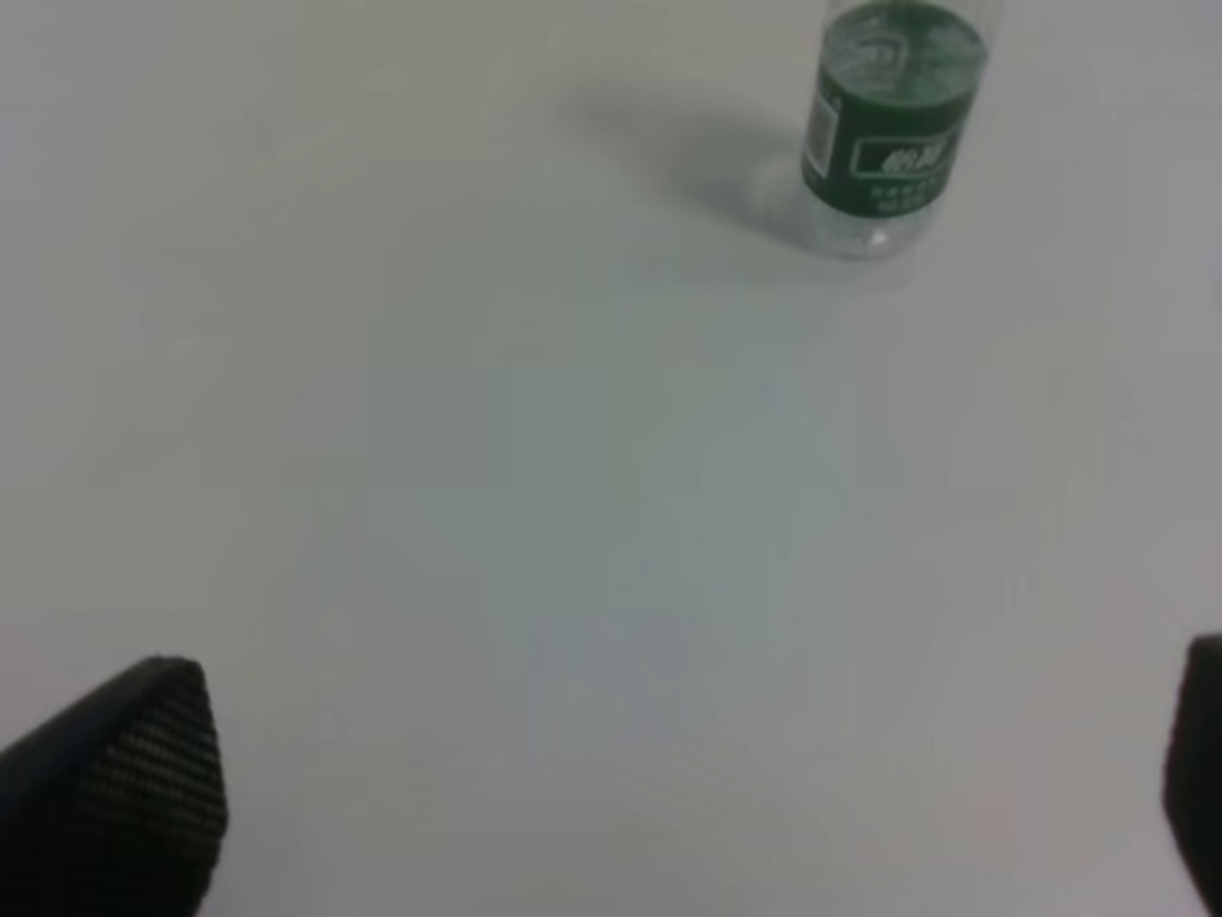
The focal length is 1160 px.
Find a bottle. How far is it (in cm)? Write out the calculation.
Pixel: (902, 62)
Edge pixels: (812, 109), (961, 135)
Apparent span = sqrt((961 - 812)**2 + (135 - 109)**2) = 151 px
Physical span ~ 5.3 cm
Depth = focal length * physical span / apparent span = 1160 * 5.3 / 151 = 40.7 cm
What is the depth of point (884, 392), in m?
0.415
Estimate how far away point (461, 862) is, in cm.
30.8
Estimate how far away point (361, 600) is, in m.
0.360
